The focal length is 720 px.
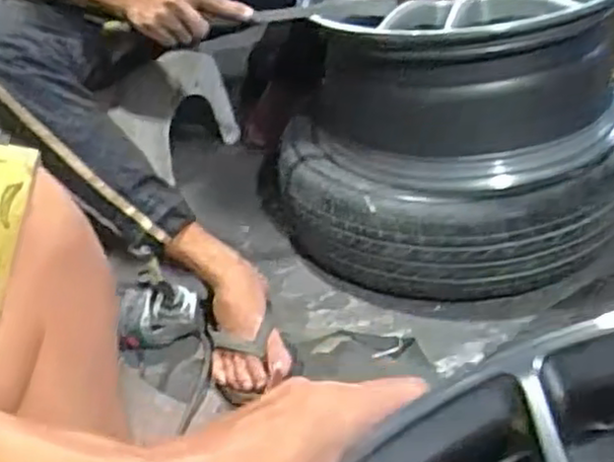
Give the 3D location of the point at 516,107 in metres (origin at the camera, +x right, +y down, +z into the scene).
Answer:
(0.255, -0.150, 0.876)

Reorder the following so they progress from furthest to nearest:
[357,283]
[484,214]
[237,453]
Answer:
[357,283]
[484,214]
[237,453]

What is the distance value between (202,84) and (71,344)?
3.448 feet

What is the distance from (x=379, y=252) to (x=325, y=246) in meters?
0.095

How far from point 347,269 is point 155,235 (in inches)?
10.66

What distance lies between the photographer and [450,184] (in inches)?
35.43

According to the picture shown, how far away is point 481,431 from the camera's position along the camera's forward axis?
0.952 ft

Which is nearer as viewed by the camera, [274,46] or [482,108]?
[482,108]

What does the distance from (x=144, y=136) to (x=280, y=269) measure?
0.380 metres

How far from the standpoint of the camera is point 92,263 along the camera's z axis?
0.370 m

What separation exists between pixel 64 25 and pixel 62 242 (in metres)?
0.683

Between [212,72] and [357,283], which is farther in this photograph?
[212,72]

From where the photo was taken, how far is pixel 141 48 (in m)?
1.228

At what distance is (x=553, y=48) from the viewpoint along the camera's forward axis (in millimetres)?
827

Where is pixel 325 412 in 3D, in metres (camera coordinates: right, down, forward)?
(0.007, 0.070, 0.279)

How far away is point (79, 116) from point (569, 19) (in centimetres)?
57.1

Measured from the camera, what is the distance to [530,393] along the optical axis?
27.2cm

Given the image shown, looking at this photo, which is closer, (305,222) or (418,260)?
(418,260)

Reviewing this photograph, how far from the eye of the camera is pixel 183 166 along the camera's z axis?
1.420 m

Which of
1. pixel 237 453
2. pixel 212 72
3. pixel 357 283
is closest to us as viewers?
pixel 237 453

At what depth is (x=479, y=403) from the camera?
287mm

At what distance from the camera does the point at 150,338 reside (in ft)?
3.012

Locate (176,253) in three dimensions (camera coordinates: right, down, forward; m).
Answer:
(-0.163, 0.028, 0.900)
